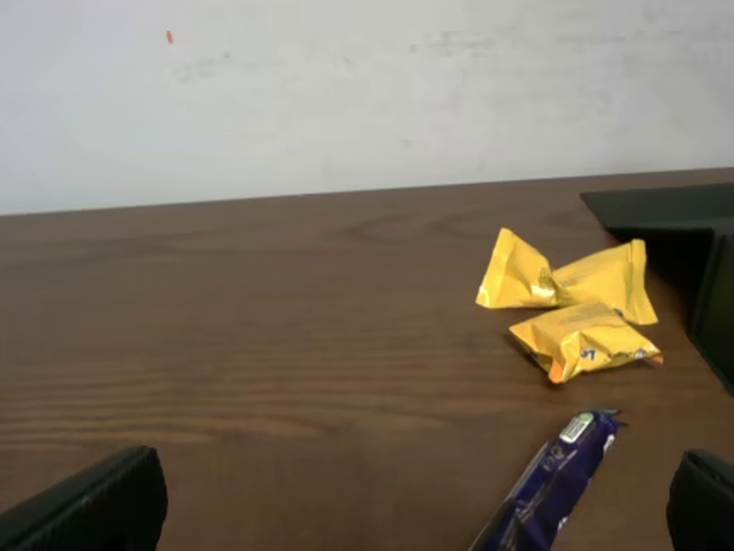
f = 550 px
Depth check: is the spot at pixel 449,318 in front of the spot at pixel 73,181 from the camera's point of view? Write 1 for yes and 0 for no.
1
How far does the camera sit from the spot at pixel 491,461 (inches)? Number only.
11.4
Judging from the image, how far is the spot at pixel 491,461 from the spot at pixel 73,181 (inches)? Number only.
22.5
